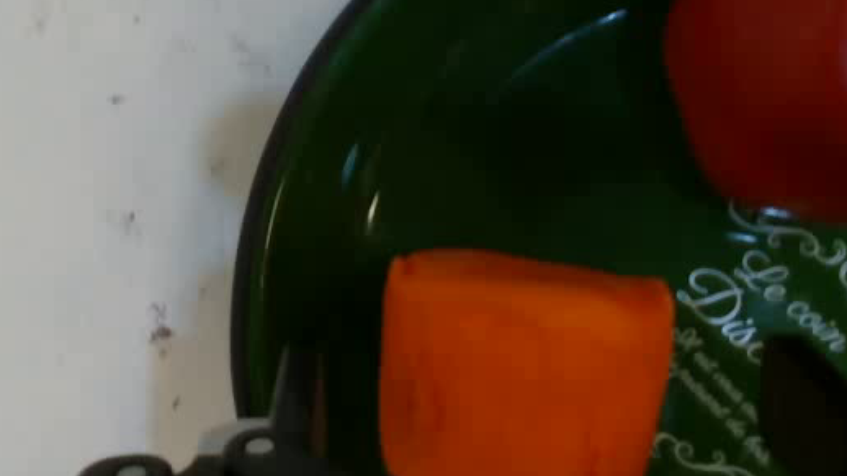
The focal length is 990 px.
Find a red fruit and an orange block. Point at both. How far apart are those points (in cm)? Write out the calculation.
Red fruit: pixel (780, 48), depth ~ 18.6 cm
Orange block: pixel (519, 377), depth ~ 18.4 cm
Offset across the image ~ 7.8 cm
Depth offset = 18.6 - 18.4 = 0.2 cm
Straight-line distance = sqrt(offset across the image**2 + depth offset**2) = sqrt(7.8**2 + 0.2**2) = 7.8 cm
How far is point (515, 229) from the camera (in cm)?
24.1
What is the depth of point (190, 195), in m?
0.26
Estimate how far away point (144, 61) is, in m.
0.26
